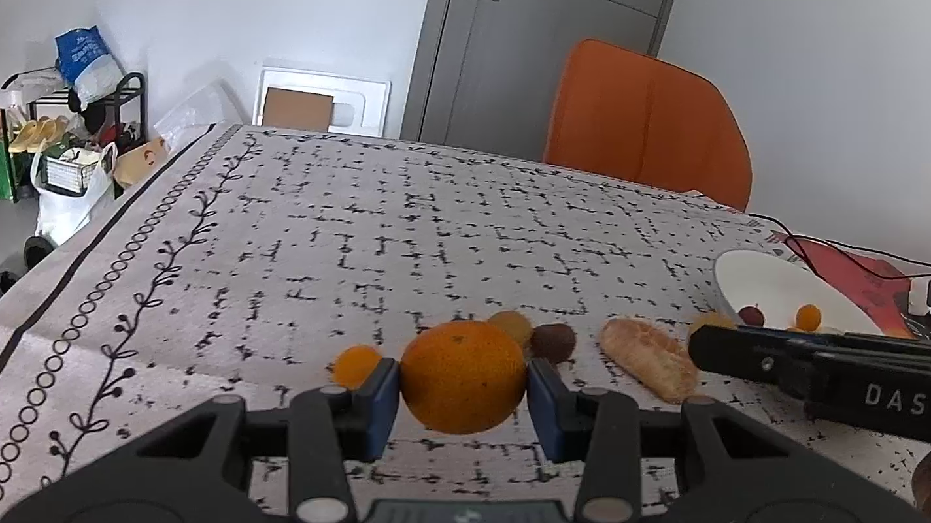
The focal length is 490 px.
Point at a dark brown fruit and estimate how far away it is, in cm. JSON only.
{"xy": [554, 342], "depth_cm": 25.5}
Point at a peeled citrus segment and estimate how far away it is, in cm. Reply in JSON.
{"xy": [650, 366], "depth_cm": 26.1}
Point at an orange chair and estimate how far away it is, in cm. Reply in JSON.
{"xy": [650, 125], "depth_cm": 84.2}
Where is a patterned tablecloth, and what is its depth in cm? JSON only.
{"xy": [340, 236], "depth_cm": 32.0}
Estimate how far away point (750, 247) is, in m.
0.489
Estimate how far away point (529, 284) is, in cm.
31.9
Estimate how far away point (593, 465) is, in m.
0.072
